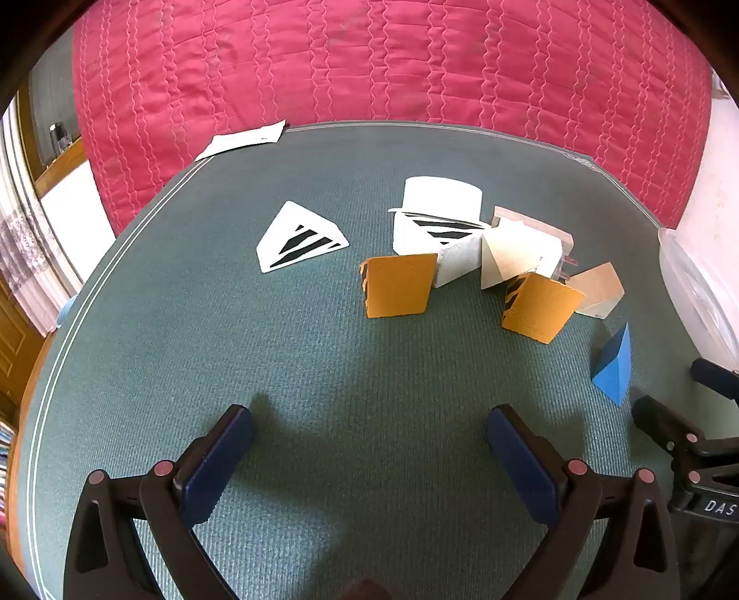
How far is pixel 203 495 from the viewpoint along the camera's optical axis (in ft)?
0.202

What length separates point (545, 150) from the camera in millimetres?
371

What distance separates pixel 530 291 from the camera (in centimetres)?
11.4

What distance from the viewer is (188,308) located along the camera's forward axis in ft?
0.492

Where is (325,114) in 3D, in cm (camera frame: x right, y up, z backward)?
(-8.2, 37.4, -40.4)

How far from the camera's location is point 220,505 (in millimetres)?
86

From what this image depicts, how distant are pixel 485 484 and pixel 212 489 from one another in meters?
0.099

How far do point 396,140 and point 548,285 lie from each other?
32.8 centimetres

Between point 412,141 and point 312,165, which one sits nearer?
point 312,165

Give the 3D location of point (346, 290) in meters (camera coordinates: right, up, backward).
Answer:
(-0.014, 0.018, -0.156)

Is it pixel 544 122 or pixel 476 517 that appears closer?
pixel 476 517

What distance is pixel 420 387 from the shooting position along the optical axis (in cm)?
12.0

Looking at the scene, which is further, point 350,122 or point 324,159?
point 350,122

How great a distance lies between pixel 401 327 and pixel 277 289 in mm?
74

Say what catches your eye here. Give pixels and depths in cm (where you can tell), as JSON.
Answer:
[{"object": "red quilt", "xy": [393, 60]}, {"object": "green table mat", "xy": [323, 369], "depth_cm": 12.6}, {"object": "paper", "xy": [244, 138], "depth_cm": 36.9}, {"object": "white striped wedge", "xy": [295, 237], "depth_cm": 15.8}]

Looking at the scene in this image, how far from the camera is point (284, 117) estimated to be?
40.1cm

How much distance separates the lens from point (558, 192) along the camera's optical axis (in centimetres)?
25.7

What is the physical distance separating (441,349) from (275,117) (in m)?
0.516
